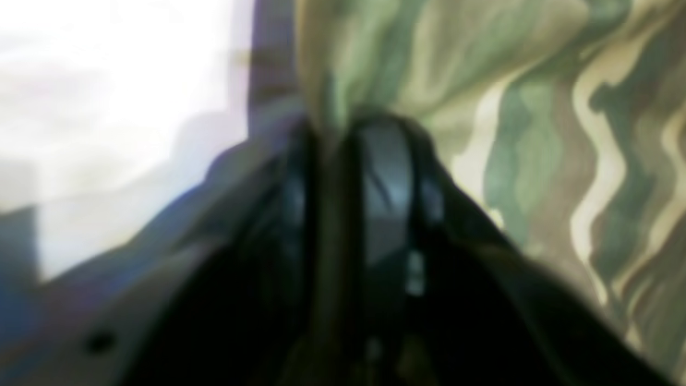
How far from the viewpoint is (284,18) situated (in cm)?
11.5

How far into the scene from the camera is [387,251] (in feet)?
0.292

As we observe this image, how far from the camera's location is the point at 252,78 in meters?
0.114

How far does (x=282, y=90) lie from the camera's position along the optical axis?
11.4 centimetres

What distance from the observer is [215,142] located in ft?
0.370
